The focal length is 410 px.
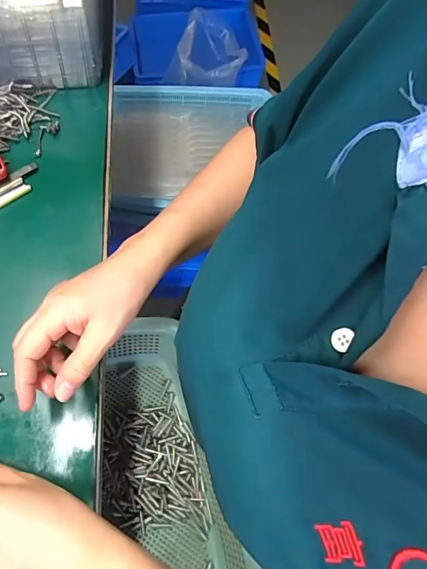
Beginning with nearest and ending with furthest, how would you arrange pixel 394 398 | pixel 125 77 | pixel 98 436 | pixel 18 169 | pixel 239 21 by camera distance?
pixel 394 398
pixel 98 436
pixel 18 169
pixel 125 77
pixel 239 21

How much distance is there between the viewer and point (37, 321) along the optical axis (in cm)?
26.6

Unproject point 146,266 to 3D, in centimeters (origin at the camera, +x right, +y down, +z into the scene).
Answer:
(-5.5, -1.4, 30.4)

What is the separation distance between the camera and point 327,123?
0.798ft

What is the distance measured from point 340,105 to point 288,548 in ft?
0.747

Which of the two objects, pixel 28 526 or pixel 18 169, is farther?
pixel 18 169

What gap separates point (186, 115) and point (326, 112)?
2.116 feet

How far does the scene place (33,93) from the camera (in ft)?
1.462

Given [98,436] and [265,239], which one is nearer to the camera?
[265,239]

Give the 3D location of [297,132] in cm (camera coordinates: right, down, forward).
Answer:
(4.6, -9.4, 27.1)

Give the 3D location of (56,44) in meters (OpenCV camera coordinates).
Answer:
(-0.170, -0.255, 0.407)

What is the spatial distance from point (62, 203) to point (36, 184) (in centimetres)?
3.9

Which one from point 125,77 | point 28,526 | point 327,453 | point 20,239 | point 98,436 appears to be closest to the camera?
point 327,453

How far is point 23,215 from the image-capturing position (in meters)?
0.387

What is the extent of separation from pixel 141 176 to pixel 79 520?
2.038ft

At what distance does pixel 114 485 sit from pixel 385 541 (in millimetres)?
317

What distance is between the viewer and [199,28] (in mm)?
1076

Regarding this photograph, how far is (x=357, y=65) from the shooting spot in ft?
0.761

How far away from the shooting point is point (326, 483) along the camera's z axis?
200 mm

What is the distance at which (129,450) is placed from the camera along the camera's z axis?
1.408 ft

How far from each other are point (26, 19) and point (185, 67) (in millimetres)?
713

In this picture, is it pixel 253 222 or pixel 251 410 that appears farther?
pixel 253 222

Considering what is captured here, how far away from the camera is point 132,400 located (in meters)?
0.458
